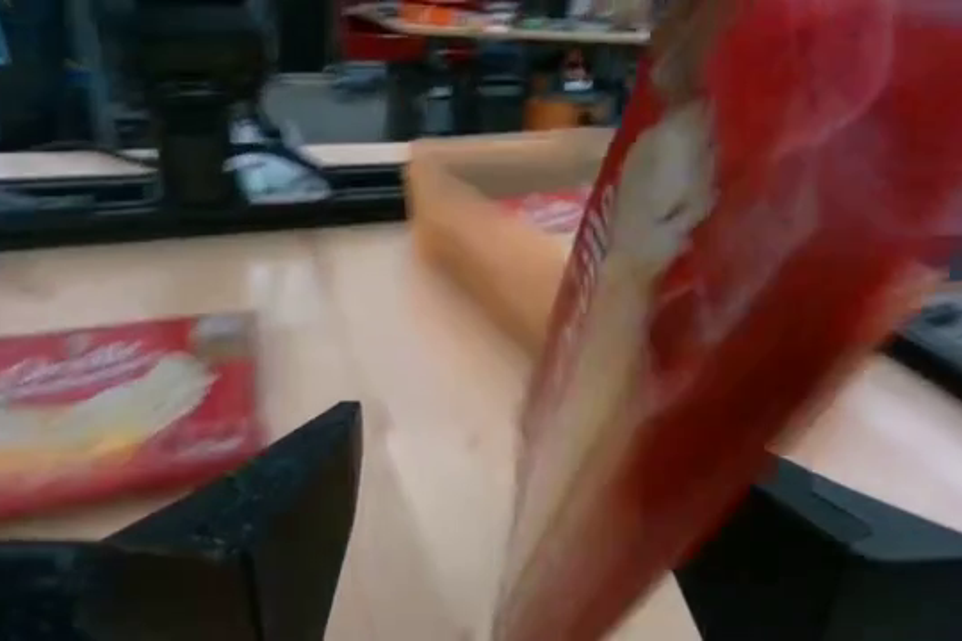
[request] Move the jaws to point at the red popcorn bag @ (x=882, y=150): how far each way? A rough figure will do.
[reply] 2 centimetres right, 5 centimetres up
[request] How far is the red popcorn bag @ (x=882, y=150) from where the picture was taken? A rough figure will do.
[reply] Approximately 4 centimetres
